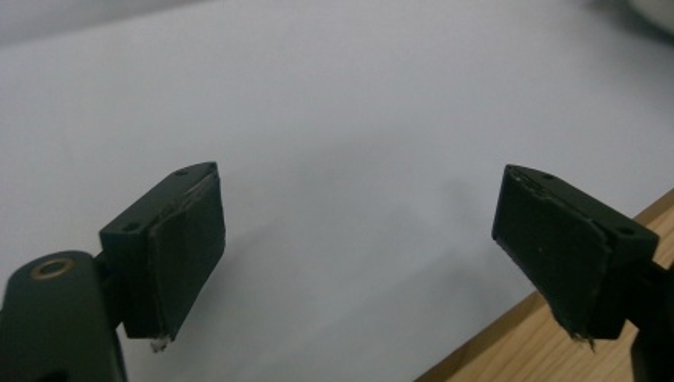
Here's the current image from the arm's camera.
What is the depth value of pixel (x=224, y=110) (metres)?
0.147 metres
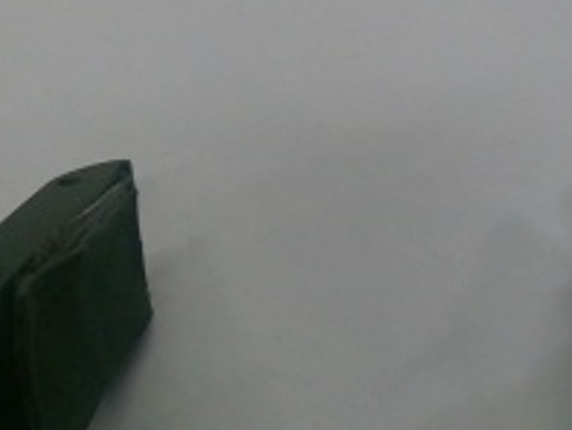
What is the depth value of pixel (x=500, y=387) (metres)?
0.095 metres
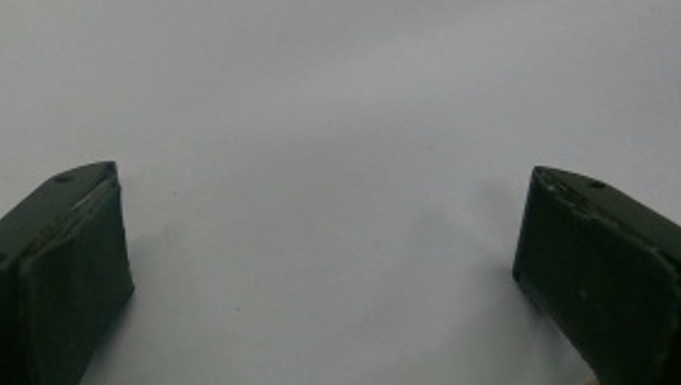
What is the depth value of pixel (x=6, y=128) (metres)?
0.119 metres
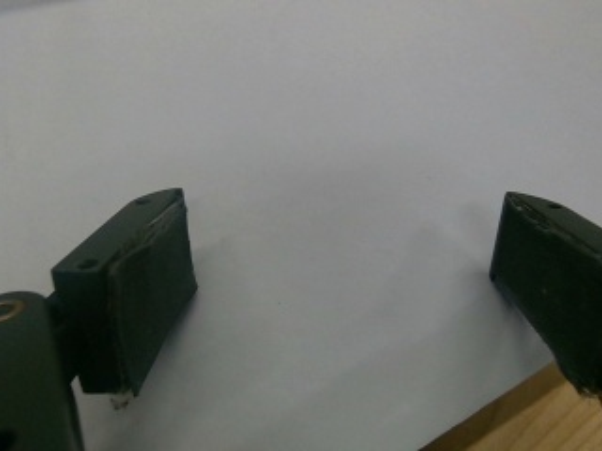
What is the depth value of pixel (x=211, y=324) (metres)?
0.098 metres
